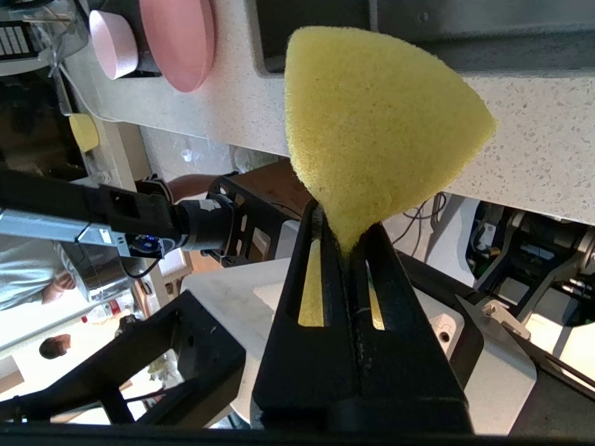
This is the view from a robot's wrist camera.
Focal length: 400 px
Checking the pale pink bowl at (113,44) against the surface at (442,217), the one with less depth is the pale pink bowl at (113,44).
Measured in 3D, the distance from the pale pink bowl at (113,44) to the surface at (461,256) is 38.4 inches.
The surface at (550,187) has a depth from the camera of 11.3 inches.
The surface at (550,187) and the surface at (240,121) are 16.2 inches apart.
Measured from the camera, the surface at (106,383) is 12.3 inches away.
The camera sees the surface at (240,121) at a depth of 22.7 inches.
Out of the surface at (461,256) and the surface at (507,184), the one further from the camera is the surface at (461,256).
